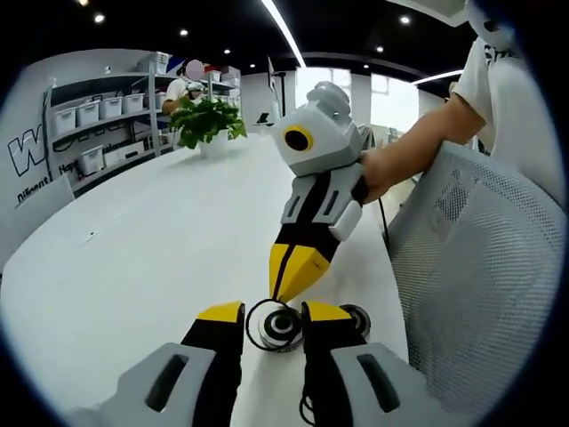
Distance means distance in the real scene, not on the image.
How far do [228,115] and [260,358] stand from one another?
84.6 cm

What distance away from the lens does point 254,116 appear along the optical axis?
197.11 inches

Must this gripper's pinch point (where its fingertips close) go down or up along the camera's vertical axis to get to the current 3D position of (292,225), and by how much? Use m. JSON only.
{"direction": "up", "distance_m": 0.051}

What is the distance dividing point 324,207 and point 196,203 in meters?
0.335

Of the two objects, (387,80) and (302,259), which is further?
(387,80)

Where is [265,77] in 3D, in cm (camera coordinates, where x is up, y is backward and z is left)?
(412.0, -445.3, 51.4)

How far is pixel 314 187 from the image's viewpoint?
186mm

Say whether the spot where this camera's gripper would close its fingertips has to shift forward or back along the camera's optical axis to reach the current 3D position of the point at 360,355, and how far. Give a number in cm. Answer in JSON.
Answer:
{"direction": "back", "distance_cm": 6.1}

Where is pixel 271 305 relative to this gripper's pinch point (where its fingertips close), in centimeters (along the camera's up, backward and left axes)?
(-3.2, -6.3, 1.5)

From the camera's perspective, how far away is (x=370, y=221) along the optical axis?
325 millimetres

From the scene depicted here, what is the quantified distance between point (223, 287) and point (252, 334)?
0.227ft

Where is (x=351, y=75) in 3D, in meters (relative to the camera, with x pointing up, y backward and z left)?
(4.142, -4.073, -2.010)

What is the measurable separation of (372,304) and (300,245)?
0.381 feet

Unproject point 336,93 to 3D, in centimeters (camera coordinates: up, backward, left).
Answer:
(11.0, -13.7, -4.8)

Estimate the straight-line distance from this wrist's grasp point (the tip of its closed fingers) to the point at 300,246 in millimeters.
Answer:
49

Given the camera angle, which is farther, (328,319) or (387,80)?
(387,80)

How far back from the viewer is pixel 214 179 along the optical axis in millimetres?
539

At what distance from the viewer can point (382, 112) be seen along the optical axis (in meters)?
4.334

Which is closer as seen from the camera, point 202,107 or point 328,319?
point 328,319

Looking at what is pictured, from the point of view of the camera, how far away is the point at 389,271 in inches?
8.47

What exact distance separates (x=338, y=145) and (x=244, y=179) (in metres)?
0.409

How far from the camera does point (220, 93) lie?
3701 mm

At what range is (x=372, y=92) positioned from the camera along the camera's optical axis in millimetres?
4172

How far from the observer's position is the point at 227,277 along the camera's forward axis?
0.708 feet

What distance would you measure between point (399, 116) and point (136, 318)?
20.680 feet

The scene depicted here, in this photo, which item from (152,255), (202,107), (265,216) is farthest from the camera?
(202,107)

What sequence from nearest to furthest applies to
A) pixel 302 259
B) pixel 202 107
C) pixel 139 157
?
pixel 302 259 → pixel 202 107 → pixel 139 157
